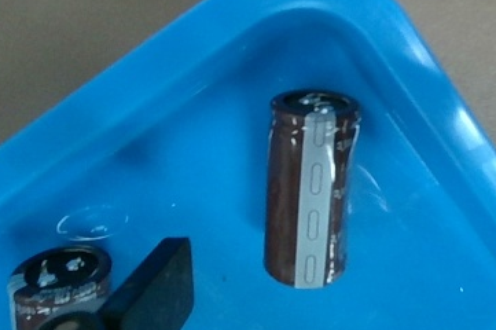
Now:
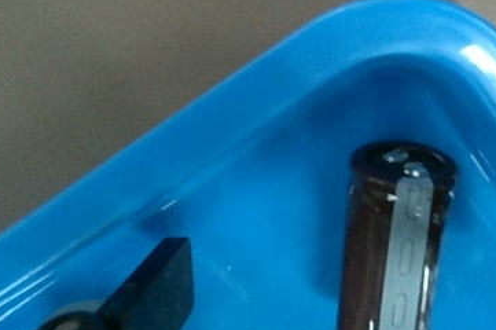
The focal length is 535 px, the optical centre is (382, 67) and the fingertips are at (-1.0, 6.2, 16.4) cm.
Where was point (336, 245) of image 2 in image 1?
[262, 179]
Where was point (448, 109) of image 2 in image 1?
[355, 61]
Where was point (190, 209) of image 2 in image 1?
[136, 151]
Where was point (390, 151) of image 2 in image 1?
[305, 96]
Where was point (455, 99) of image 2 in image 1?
[358, 51]
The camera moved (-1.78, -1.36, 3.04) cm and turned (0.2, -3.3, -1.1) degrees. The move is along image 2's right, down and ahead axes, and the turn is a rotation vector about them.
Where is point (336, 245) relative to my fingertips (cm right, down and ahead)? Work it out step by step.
Same point in image 1: (262, 179)
Lens distortion: small
Without the rotation = (262, 179) rotated by (-0.2, 3.3, 1.1) degrees = (292, 178)
Shift in y = 178 - 245 = -67 px
Pixels from centre = 178 - 67 = 111 px
Depth = (focal length · move down - pixels from centre · move ahead) / shift = (535 · (-1.36) - 111 · 3.04) / (-67) = (-727.6 - 337.44) / (-67) = -1065.04 / (-67) = 15.9 cm
Right of the camera = (x - centre x) · depth / focal length = (336 - 382) · 15.9 / 535 = -1.4 cm
Down from the camera = (y - centre y) · depth / focal length = (245 - 67) · 15.9 / 535 = 5.3 cm
From the fingertips = (right, down, depth) - fingertips = (-1.4, 5.3, 15.9) - (-1.0, 6.2, 16.4) = (-0.4, -0.9, -0.5) cm
If I closed now, would that point be between the fingertips? maybe
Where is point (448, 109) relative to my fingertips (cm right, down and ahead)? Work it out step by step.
Same point in image 1: (355, 61)
Lens distortion: small
Without the rotation = (355, 61) rotated by (-0.2, 3.3, 1.1) degrees = (386, 63)
Shift in x = 386 - 448 = -62 px
Pixels from centre = 386 - 382 = 4 px
Depth = (focal length · move right - pixels from centre · move ahead) / shift = (535 · (-1.78) - 4 · 3.04) / (-62) = (-952.3 - 12.16) / (-62) = -964.46 / (-62) = 15.6 cm
Right of the camera = (x - centre x) · depth / focal length = (448 - 382) · 15.6 / 535 = 1.9 cm
Down from the camera = (y - centre y) · depth / focal length = (109 - 67) · 15.6 / 535 = 1.2 cm
From the fingertips = (right, down, depth) - fingertips = (1.9, 1.2, 15.6) - (-1.0, 6.2, 16.4) = (2.9, -5.0, -0.8) cm
If I closed now, would that point be between the fingertips? no
